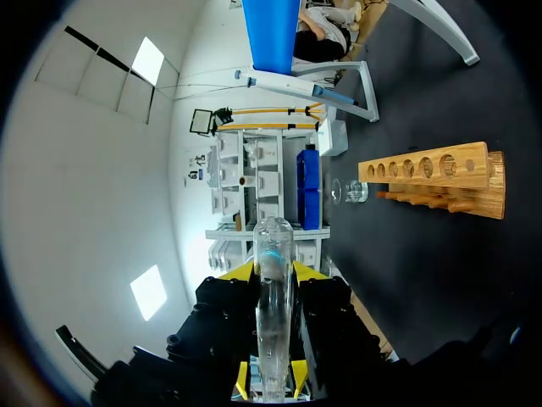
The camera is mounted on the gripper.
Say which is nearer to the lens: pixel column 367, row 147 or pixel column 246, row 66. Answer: Pixel column 367, row 147.
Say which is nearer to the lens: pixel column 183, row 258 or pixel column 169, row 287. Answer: Pixel column 169, row 287.
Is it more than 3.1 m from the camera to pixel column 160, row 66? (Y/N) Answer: N.
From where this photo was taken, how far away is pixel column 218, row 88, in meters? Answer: ~2.28 m.
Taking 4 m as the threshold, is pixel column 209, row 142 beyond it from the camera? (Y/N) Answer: N.
